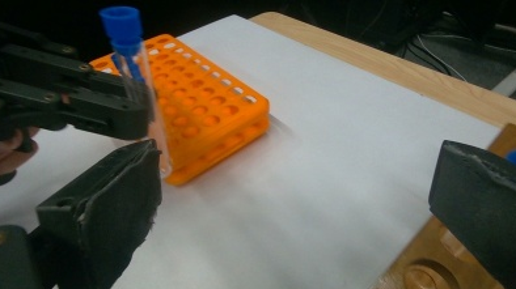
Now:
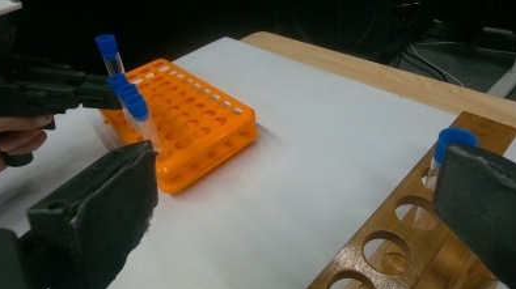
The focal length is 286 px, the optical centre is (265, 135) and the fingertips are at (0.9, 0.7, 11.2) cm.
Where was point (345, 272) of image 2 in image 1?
out of view
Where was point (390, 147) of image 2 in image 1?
[411, 149]
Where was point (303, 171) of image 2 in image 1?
[317, 170]
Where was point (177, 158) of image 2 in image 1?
[184, 149]
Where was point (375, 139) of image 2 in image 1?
[394, 140]
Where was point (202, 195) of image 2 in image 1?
[208, 189]
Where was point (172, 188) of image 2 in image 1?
[177, 180]
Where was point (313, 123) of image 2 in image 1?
[328, 117]
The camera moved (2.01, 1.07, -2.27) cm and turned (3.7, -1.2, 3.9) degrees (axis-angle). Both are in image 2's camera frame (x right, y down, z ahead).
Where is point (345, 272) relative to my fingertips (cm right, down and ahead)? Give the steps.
Match in image 1: out of view, so can't triangulate
Depth ≈ 13.9 cm
Right of the camera = (x - centre x) × depth / focal length = (345 - 265) × 13.9 / 286 = 3.9 cm
Down from the camera = (y - centre y) × depth / focal length = (272 - 135) × 13.9 / 286 = 6.7 cm
Offset = (right, down, depth) - fingertips = (3.9, 6.7, 13.9) - (0.9, 0.7, 11.2) = (3.0, 6.0, 2.7) cm
Would the fingertips close on that exact spot? no
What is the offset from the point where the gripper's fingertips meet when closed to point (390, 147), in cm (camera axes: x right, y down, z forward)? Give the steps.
Match in image 1: (411, 149)
Lens distortion: small
Without the rotation = (411, 149) rotated by (-3.7, 1.2, -3.9) degrees = (421, 157)
Parallax in x = 421 - 390 = 31 px
Pixels from centre = 421 - 265 = 156 px
Depth = (focal length × move right - pixels from centre × move ahead) / parallax = (286 × 2.01 - 156 × (-2.27)) / 31 = (574.86 - (-354.12)) / 31 = 928.98 / 31 = 30.0 cm
Right of the camera ≈ 13.3 cm
Down from the camera ≈ 1.2 cm
Offset = (right, down, depth) - fingertips = (13.3, 1.2, 30.0) - (0.9, 0.7, 11.2) = (12.4, 0.5, 18.8) cm
Would the fingertips close on that exact spot? no
